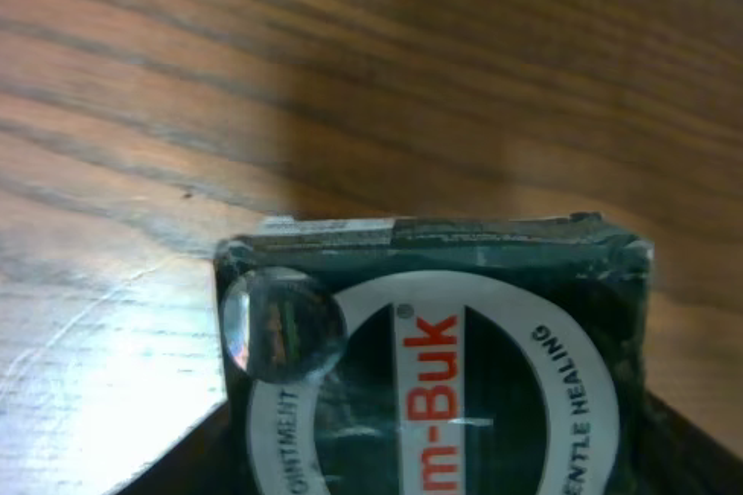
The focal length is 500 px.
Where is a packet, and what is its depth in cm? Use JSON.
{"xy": [431, 338], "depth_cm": 6.8}
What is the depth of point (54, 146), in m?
0.127
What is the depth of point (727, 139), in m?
0.183
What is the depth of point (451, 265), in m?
0.066
